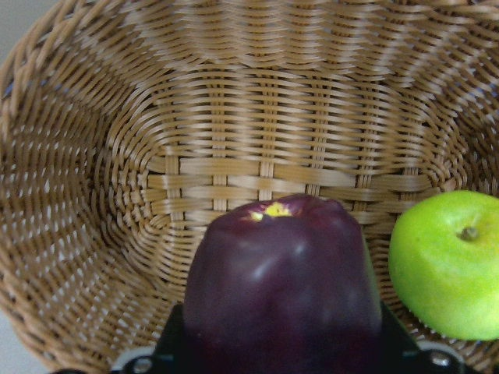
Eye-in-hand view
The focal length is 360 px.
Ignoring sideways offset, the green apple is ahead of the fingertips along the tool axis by 39 mm.
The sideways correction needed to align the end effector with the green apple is 93 mm right.
